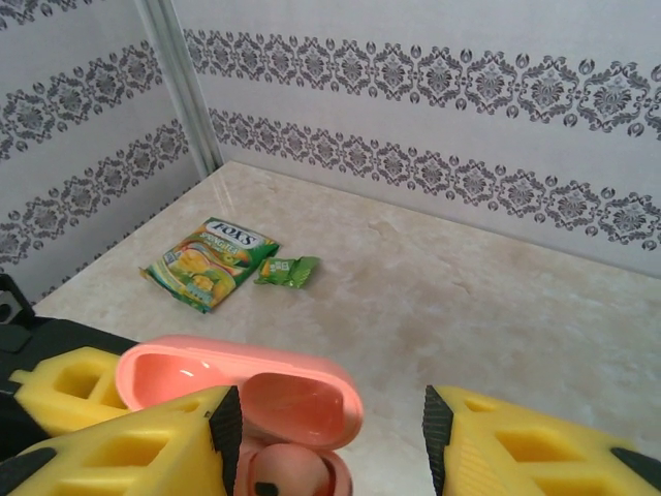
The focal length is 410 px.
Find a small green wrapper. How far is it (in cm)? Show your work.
Pixel: (290, 273)
Edges: (258, 272), (311, 272)
Size in the image = 311 - 258 = 53 px
Physical size ~ 7.3 cm
Depth = focal length * physical size / size in the image = 410 * 7.3 / 53 = 56.5 cm
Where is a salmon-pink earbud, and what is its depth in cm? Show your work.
Pixel: (285, 469)
Edges: (252, 469), (327, 469)
Size in the image = 327 - 252 = 75 px
Physical size ~ 1.8 cm
Depth = focal length * physical size / size in the image = 410 * 1.8 / 75 = 9.8 cm
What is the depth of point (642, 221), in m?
0.455
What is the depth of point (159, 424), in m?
0.071
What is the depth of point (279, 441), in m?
0.099
